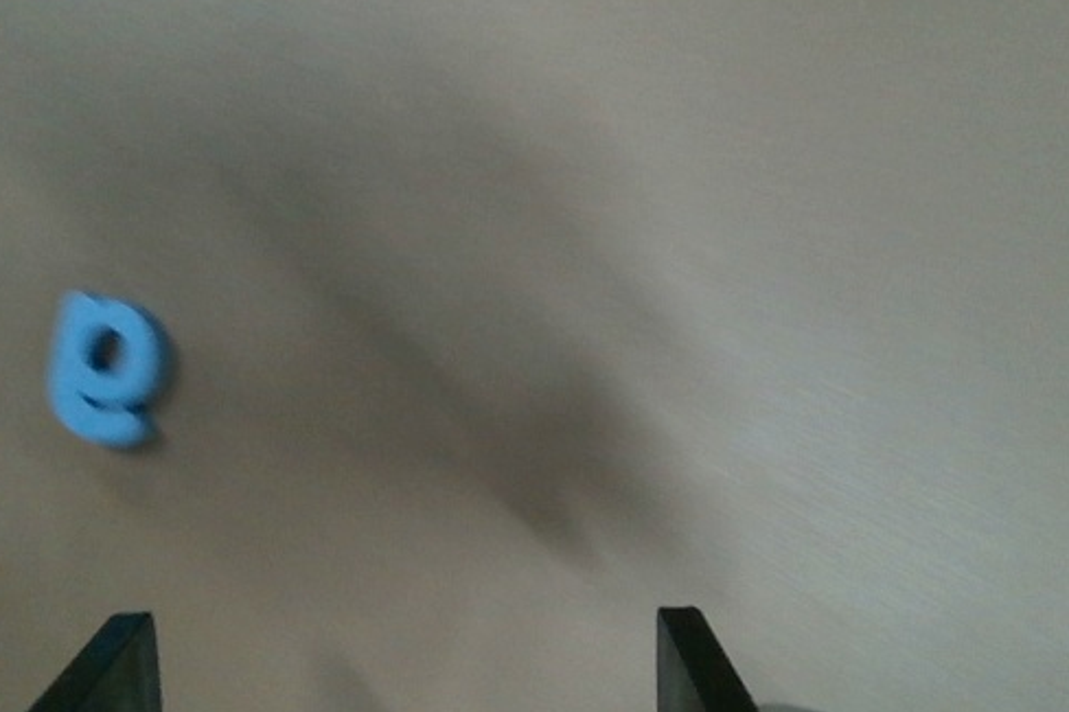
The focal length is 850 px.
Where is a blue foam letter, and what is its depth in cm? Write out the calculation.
Pixel: (106, 369)
Edges: (90, 440), (122, 301)
Size in pixels = sqrt((122 - 90)**2 + (440 - 301)**2) = 143 px
True size ~ 3.3 cm
Distance = focal length * true size / size in pixels = 850 * 3.3 / 143 = 19.6 cm
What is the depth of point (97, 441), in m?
0.196
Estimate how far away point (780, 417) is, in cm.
18.6
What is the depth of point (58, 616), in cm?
20.7
